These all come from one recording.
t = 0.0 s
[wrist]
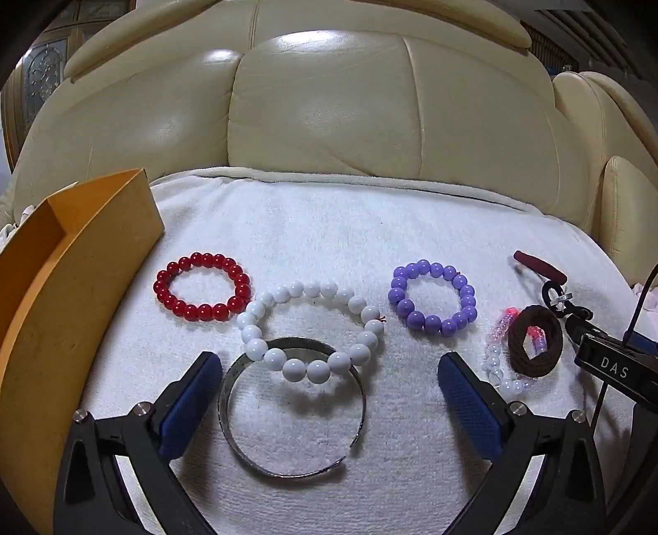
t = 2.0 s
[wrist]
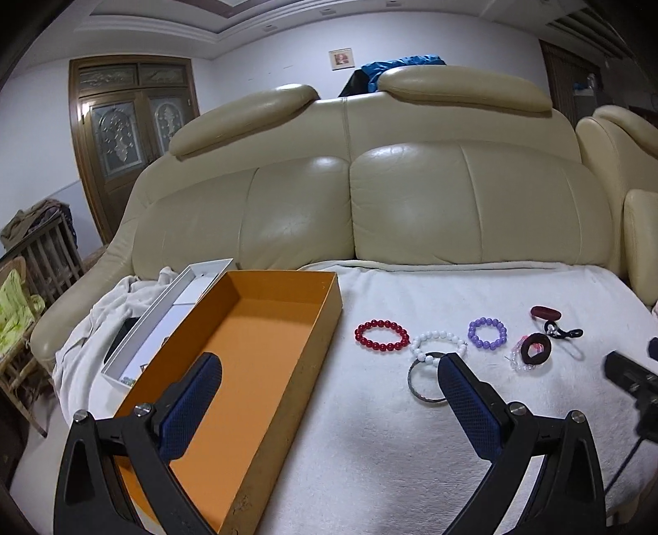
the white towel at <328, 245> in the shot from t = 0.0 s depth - 17.6 cm.
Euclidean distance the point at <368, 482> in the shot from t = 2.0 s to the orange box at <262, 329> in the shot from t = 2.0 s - 25.6 cm.
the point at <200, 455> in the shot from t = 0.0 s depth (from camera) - 7.4 cm.
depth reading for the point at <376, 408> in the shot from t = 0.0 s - 9.3 cm.
